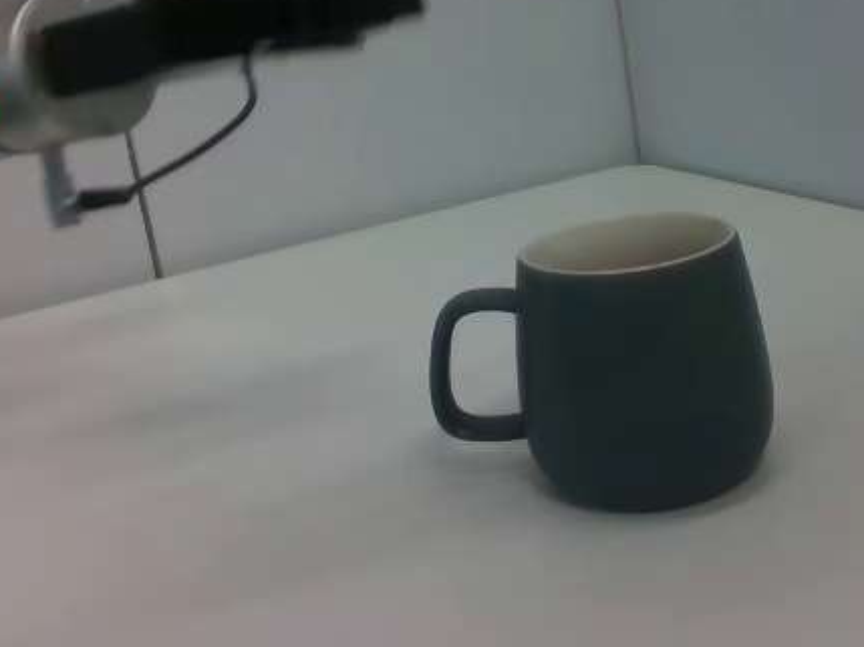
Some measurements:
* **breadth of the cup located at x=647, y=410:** 13cm.
